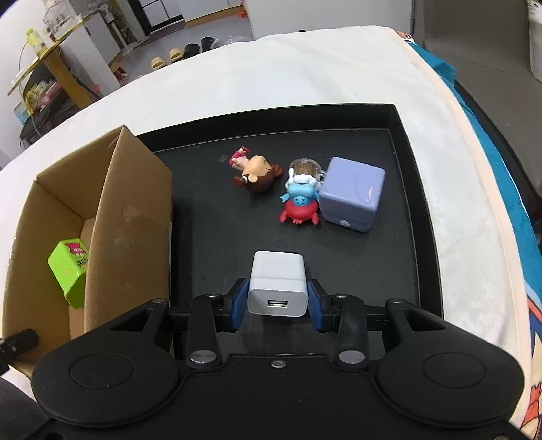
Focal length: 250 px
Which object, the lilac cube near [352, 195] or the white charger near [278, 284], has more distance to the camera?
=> the lilac cube
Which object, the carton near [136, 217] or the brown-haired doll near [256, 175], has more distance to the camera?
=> the brown-haired doll
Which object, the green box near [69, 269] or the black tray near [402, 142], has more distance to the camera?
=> the black tray
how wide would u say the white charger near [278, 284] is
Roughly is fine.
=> around 3 cm
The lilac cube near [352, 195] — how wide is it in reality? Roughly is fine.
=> around 4 cm
